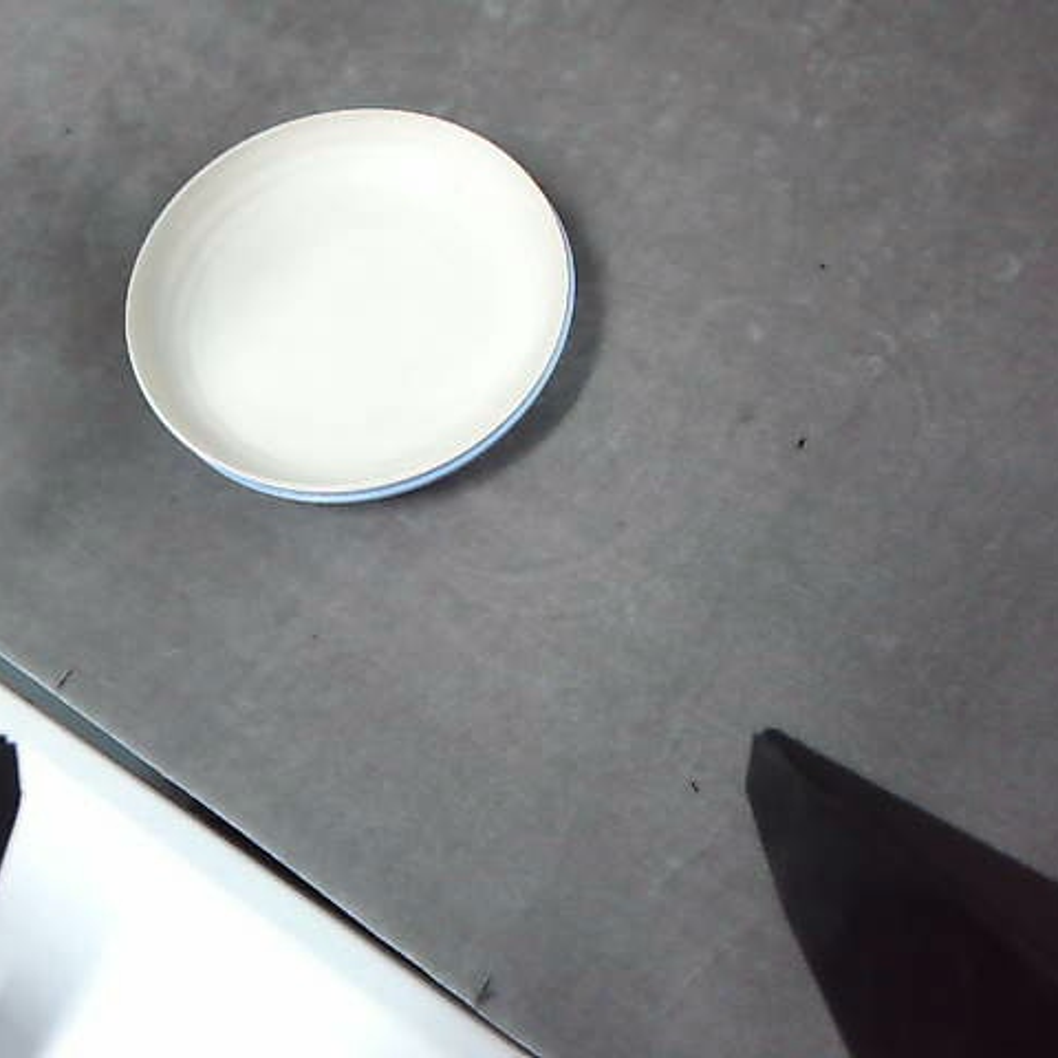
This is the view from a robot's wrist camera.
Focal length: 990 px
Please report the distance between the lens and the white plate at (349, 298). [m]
Depth: 0.474 metres.
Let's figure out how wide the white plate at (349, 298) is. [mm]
Looks like 197 millimetres.
